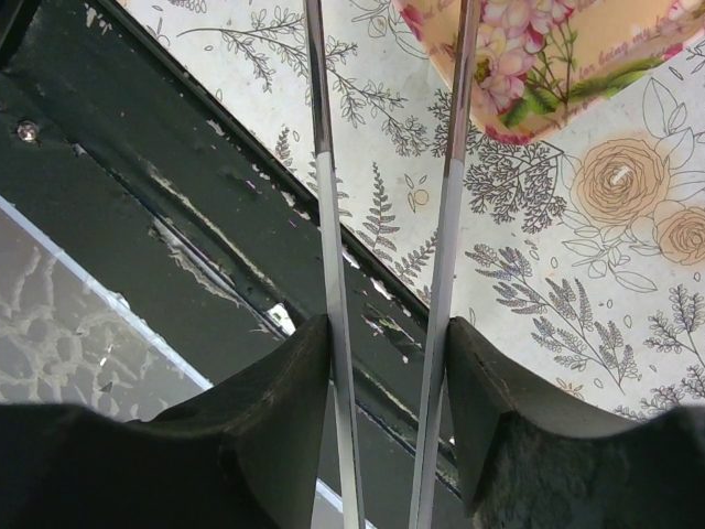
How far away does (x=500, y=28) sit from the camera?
0.646 ft

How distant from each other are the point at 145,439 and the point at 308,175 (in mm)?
205

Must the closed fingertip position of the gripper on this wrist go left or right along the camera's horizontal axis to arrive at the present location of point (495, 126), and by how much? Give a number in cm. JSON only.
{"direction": "right", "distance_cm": 5.0}

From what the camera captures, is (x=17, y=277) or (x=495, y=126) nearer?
(x=495, y=126)

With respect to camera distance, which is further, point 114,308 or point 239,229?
point 114,308

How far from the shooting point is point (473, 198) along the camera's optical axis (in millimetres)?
224

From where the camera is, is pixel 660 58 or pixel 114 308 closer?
pixel 660 58

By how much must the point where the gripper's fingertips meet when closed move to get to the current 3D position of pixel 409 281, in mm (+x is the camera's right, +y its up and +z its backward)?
(18, 11, -95)

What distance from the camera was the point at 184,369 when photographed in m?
0.291

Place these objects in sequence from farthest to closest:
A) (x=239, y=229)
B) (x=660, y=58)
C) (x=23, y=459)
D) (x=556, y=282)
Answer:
1. (x=239, y=229)
2. (x=556, y=282)
3. (x=660, y=58)
4. (x=23, y=459)

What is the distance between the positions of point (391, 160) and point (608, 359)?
0.148 m

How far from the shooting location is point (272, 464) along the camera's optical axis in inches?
2.91

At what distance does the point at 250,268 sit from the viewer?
0.263 m

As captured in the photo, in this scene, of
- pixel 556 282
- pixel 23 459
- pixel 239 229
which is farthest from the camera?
pixel 239 229

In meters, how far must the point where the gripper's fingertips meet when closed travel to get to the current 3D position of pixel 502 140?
0.101

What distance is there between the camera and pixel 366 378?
0.267 metres

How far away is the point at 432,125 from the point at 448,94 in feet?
0.050

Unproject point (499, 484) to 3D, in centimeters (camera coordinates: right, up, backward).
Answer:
(2.3, -3.4, -7.1)

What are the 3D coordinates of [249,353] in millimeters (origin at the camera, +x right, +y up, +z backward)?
(-58, -50, -276)

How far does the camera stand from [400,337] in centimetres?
25.4

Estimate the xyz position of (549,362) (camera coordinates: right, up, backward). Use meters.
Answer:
(0.102, -0.051, -0.239)

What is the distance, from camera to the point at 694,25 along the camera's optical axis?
17.4 centimetres

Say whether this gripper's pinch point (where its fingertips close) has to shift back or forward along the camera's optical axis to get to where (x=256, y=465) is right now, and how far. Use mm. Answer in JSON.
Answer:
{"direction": "back", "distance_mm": 83}

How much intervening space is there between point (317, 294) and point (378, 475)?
0.116 metres

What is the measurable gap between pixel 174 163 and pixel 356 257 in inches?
4.19

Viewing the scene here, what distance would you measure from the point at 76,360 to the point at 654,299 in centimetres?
33.3

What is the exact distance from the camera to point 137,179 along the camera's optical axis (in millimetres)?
263
